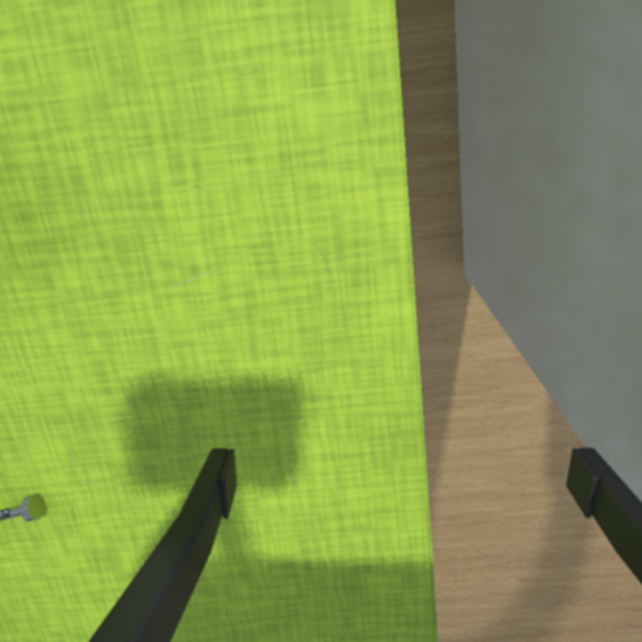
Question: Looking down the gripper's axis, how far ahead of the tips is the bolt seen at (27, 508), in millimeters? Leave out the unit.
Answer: 57

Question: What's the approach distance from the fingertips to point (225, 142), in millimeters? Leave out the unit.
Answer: 65

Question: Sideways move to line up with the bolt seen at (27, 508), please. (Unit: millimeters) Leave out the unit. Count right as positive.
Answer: -161

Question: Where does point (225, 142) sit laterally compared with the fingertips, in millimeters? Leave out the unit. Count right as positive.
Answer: -61

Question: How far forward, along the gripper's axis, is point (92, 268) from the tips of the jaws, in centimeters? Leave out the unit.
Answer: 6.6

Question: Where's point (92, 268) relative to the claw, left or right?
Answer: left

